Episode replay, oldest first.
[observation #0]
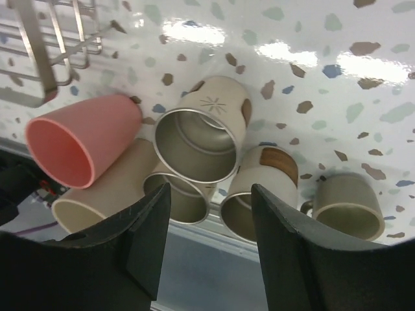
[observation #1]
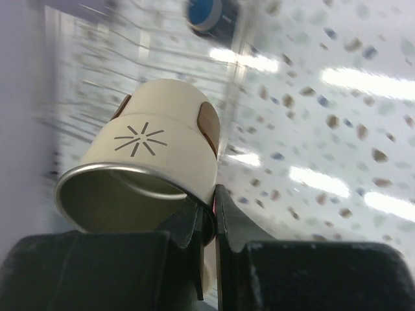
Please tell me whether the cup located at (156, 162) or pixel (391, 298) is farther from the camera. The cup located at (156, 162)
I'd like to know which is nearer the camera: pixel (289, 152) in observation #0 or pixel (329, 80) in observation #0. Pixel (329, 80) in observation #0
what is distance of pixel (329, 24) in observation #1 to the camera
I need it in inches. 13.6 in
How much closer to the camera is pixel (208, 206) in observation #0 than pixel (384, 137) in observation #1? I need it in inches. 3.4 in
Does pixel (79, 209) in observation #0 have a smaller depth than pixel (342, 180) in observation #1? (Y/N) Y
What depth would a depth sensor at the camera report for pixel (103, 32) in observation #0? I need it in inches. 10.4 in
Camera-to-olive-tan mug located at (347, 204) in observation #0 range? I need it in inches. 9.5 in
